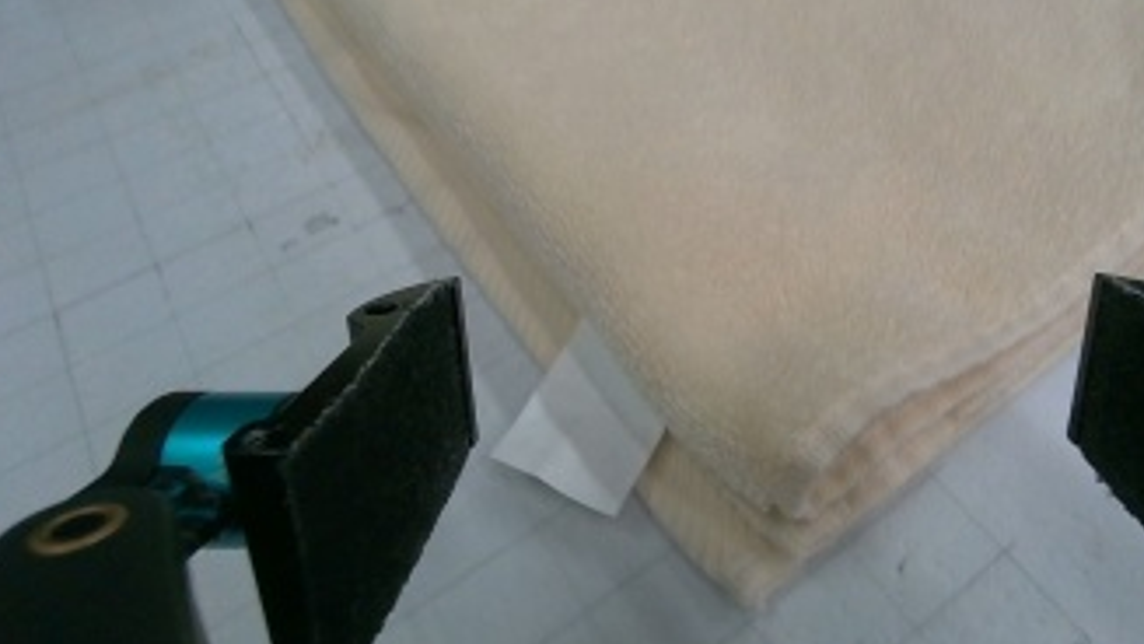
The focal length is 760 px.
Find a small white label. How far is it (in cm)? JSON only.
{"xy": [578, 435], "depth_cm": 15.2}
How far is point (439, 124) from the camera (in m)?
0.192
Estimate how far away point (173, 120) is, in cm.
22.2
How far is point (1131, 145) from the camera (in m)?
0.175
